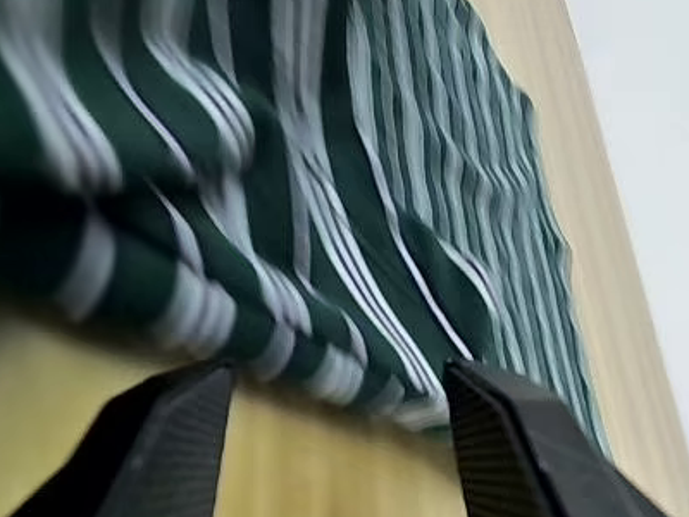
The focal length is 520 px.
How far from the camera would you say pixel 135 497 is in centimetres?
5.5

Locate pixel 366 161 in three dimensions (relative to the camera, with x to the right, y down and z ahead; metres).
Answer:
(0.007, -0.033, 0.191)

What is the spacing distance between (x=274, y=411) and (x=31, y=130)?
0.09 metres

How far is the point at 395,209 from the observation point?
0.648ft

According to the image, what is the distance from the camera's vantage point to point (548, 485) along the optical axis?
0.06m

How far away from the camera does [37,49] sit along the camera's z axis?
0.10 meters

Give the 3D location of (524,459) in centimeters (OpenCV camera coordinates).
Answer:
(2.2, 2.5, 6.4)

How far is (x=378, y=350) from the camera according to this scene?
0.16 metres

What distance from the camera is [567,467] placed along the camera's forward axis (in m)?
0.06

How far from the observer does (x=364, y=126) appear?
0.633 feet

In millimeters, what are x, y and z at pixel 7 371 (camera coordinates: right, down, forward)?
(-66, 22, 95)

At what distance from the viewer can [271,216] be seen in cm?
14.4

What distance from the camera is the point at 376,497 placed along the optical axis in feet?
0.54
